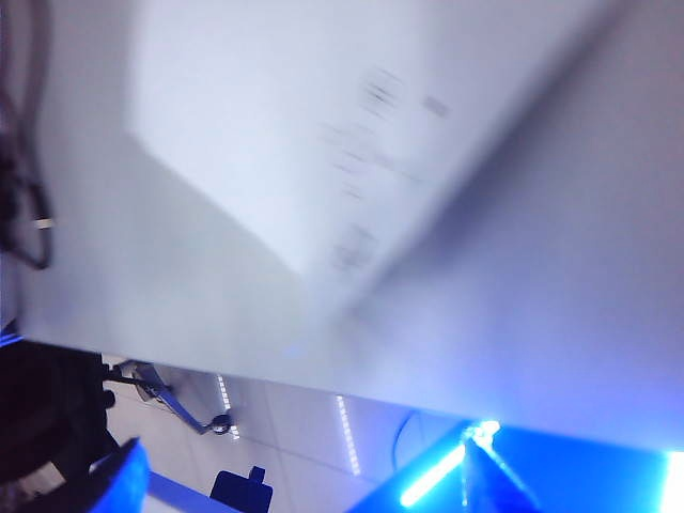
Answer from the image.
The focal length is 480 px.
Quick one: depth of the surface at x=104, y=109, in centimeters? Format: JSON
Answer: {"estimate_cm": 28.4}
Quick one: depth of the surface at x=488, y=109, in centimeters? Format: JSON
Answer: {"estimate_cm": 13.7}
Quick one: depth of the surface at x=643, y=142, in centimeters? Format: JSON
Answer: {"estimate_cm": 11.5}
Quick one: depth of the blurred paper located at x=322, y=119, in centimeters? Format: JSON
Answer: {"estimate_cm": 17.8}
Quick one: depth of the surface at x=351, y=301, in centimeters? Format: JSON
Answer: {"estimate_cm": 19.0}
Quick one: depth of the surface at x=1, y=389, in centimeters? Format: JSON
Answer: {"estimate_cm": 129.0}
